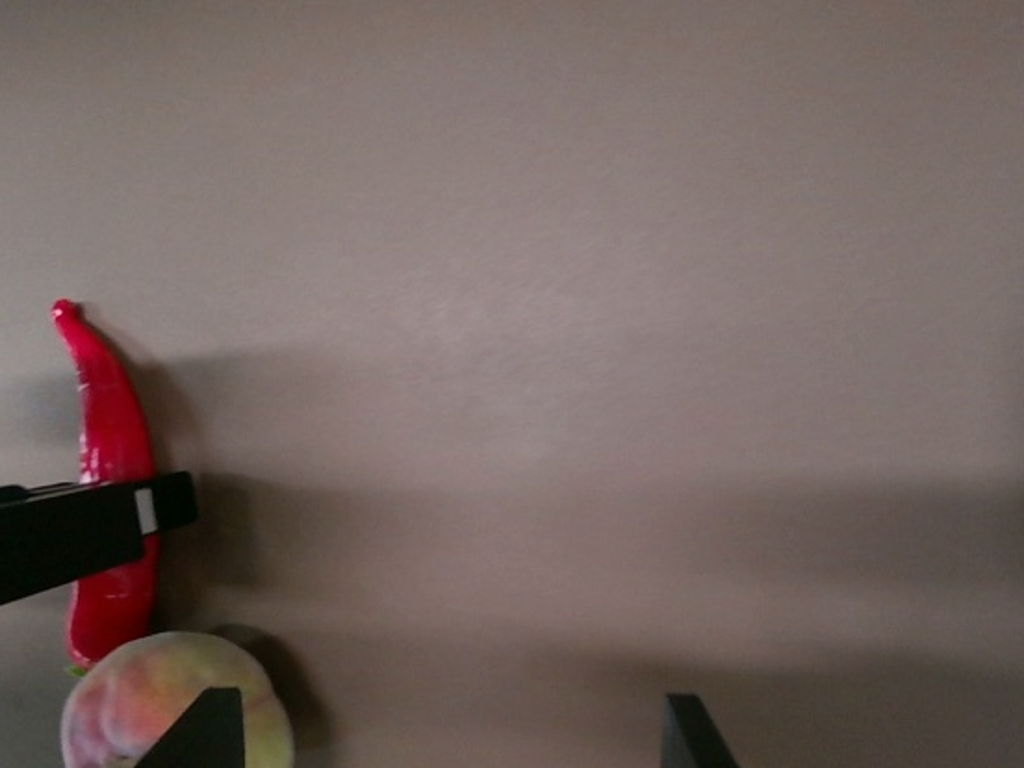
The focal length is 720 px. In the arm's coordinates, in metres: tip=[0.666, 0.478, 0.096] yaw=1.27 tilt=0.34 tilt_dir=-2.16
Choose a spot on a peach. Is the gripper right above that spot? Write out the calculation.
Peach: pixel (143, 685)
Where the gripper would land: (565, 605)
Gap right in the image ~ -0.137 m
Gap up in the image ~ -0.023 m
Image right, in the arm's axes = (cos(yaw), sin(yaw)) = (cos(1.27), sin(1.27)) = (0.296, 0.955)
Image up, in the arm's axes = (-sin(yaw), cos(yaw)) = (-0.955, 0.296)
Move = gap right * image right + gap up * image up = -0.137 * (0.296, 0.955) + (-0.023) * (-0.955, 0.296) = (-0.019, -0.138) m
Target = tip + move = (0.666, 0.478) + (-0.019, -0.138) = (0.647, 0.340) m
Length of the move = sqrt((-0.019)**2 + (-0.138)**2) = 0.139 m
Lined up (within 0.02 m)? 0.139 >= 0.02, so no
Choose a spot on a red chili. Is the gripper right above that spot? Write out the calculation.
Red chili: pixel (115, 598)
Where the gripper would land: (565, 605)
Gap right in the image ~ -0.189 m
Gap up in the image ~ -0.004 m
Image right, in the arm's axes = (cos(yaw), sin(yaw)) = (cos(1.27), sin(1.27)) = (0.296, 0.955)
Image up, in the arm's axes = (-sin(yaw), cos(yaw)) = (-0.955, 0.296)
Move = gap right * image right + gap up * image up = -0.189 * (0.296, 0.955) + (-0.004) * (-0.955, 0.296) = (-0.052, -0.182) m
Target = tip + move = (0.666, 0.478) + (-0.052, -0.182) = (0.614, 0.296) m
Length of the move = sqrt((-0.052)**2 + (-0.182)**2) = 0.189 m
Lined up (within 0.02 m)? 0.189 >= 0.02, so no
